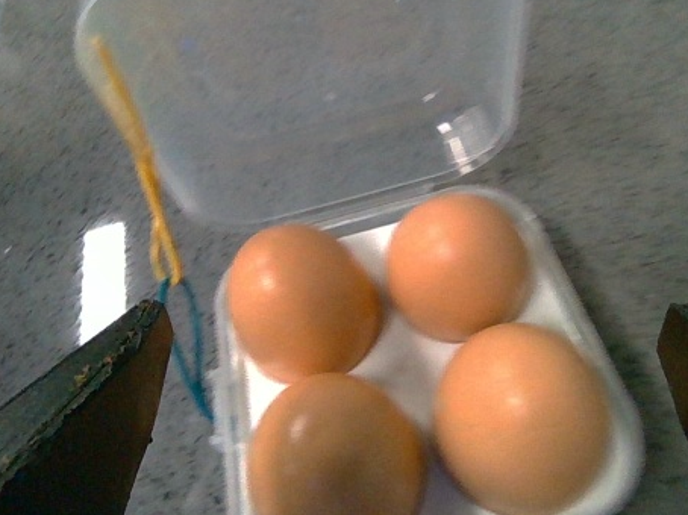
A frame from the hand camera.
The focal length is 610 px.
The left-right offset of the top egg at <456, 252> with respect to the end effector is 1.8 cm right.
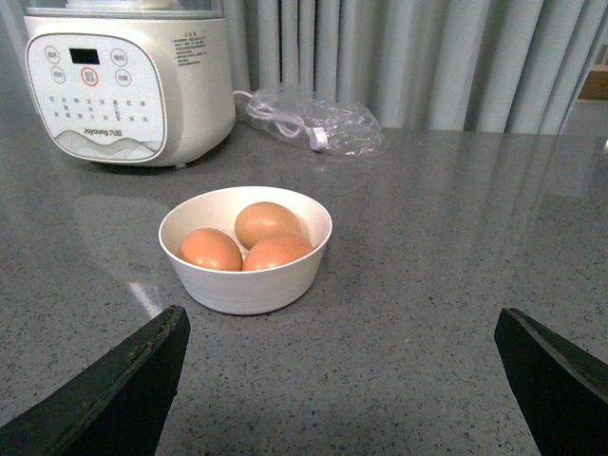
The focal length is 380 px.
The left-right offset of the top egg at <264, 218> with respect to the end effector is 3.8 cm left.
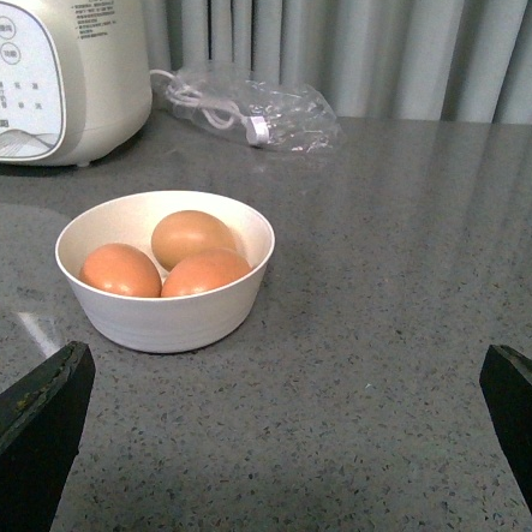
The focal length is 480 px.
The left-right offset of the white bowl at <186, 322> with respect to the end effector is 3.4 cm left.
